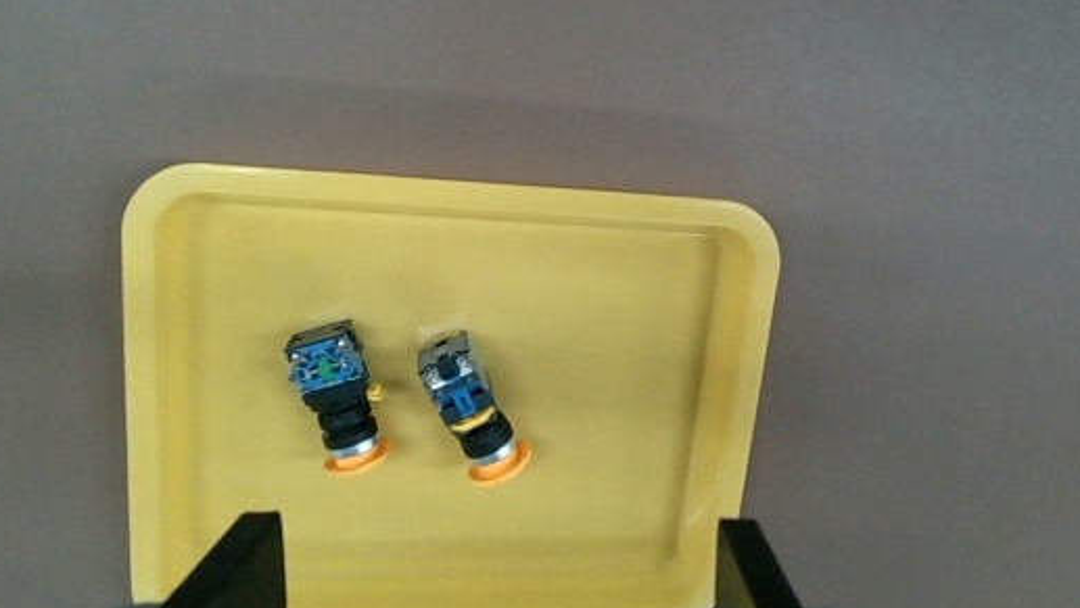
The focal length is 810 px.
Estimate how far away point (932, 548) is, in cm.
53.7
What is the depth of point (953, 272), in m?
0.491
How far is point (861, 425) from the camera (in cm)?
50.5
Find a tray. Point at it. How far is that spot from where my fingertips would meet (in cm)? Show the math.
Where the fingertips would meet: at (507, 544), depth ≈ 16.4 cm
Tray: at (613, 310), depth ≈ 45.9 cm
Forward = object depth − fingertip depth = 45.9 − 16.4 = 29.5 cm
Right of the fingertips ≈ 4.0 cm
Down from the fingertips ≈ -2.5 cm
Straight-line distance = √(forward² + right² + down²) = √(29.5² + 4.0² + (-2.5)²) = 29.9 cm
